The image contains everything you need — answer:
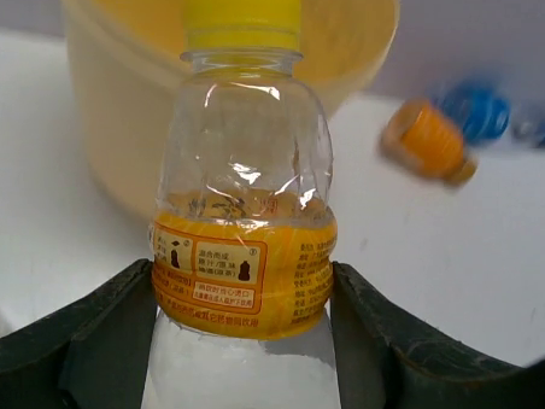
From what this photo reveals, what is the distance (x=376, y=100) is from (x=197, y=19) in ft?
1.799

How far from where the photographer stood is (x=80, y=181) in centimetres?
46.3

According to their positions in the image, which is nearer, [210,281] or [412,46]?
[210,281]

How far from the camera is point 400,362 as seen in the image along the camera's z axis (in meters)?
0.073

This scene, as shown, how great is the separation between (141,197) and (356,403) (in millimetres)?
353

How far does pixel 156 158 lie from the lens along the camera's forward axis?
34.9 cm

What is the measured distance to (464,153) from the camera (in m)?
0.586

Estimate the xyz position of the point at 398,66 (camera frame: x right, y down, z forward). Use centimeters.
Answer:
(15.8, -17.2, 60.1)

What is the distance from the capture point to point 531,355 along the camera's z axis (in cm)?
54.7

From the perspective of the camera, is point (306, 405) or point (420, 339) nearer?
point (420, 339)

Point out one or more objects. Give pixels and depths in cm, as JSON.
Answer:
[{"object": "yellow-capped bottle", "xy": [244, 180], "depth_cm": 12.8}]

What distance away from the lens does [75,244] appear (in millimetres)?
436

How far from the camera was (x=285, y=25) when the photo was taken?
5.07 inches

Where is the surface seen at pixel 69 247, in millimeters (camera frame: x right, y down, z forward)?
(-189, 40, 433)

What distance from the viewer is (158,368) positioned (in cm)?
13.4

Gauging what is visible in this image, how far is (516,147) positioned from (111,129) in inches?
23.13

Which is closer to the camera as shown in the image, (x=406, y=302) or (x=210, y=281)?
(x=210, y=281)
